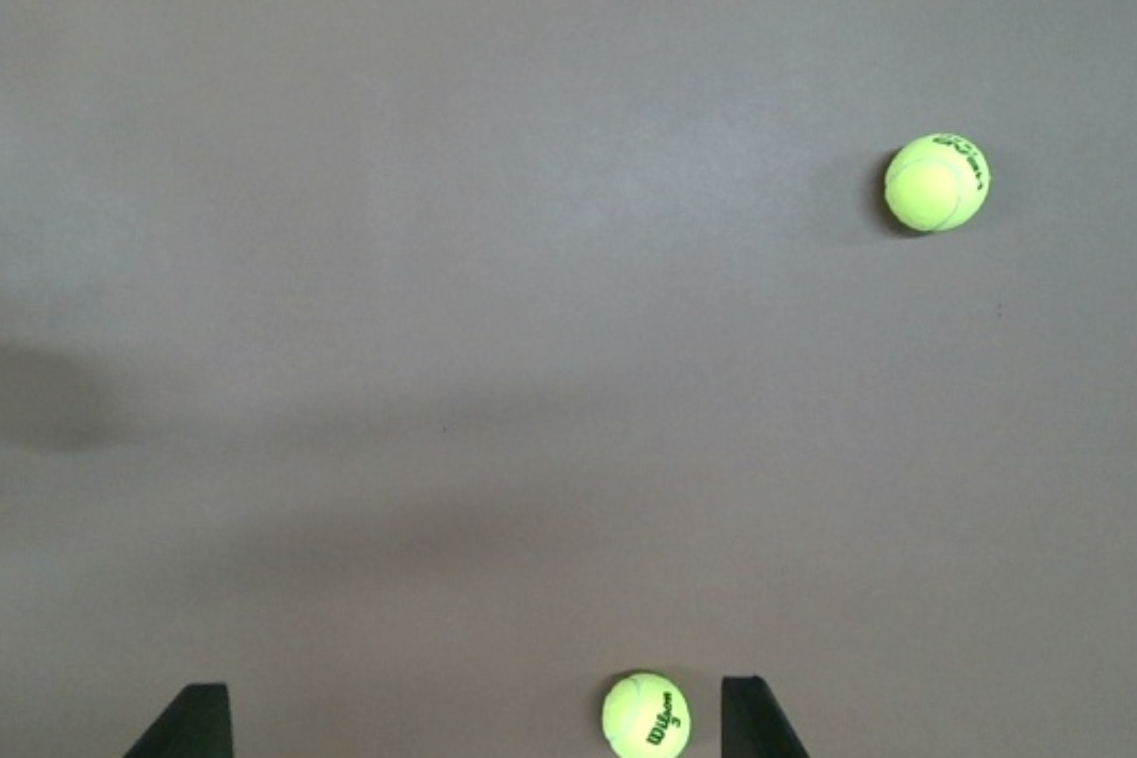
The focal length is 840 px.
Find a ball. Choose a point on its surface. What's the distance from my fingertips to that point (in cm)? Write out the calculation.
Where the fingertips would meet: pixel (478, 692), depth ≈ 16.4 cm
Ball: pixel (937, 175), depth ≈ 56.2 cm
Forward = object depth - fingertip depth = 56.2 - 16.4 = 39.8 cm
Right of the fingertips ≈ 28.5 cm
Down from the fingertips ≈ -20.5 cm
Total distance = sqrt(forward^2 + right^2 + down^2) = sqrt(39.8^2 + 28.5^2 + (-20.5)^2) = 53.1 cm
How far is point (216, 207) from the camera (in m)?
0.64
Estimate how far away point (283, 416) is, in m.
0.66
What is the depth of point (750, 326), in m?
0.64
